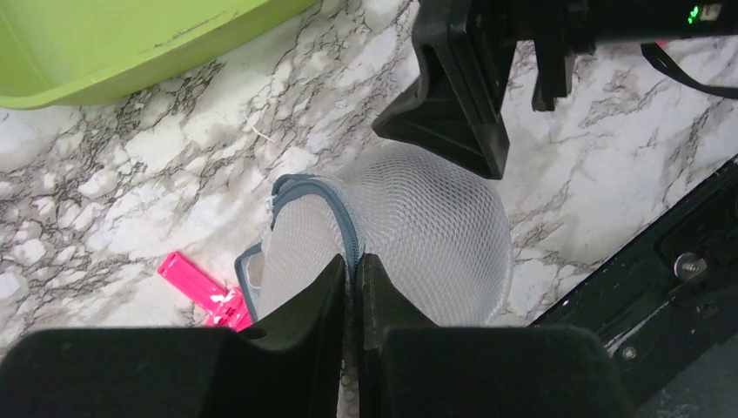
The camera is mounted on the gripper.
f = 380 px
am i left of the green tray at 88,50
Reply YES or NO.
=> NO
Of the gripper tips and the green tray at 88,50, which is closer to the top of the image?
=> the green tray at 88,50
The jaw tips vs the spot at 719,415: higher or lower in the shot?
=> higher
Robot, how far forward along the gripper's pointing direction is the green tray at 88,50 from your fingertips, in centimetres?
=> approx. 26.3 cm
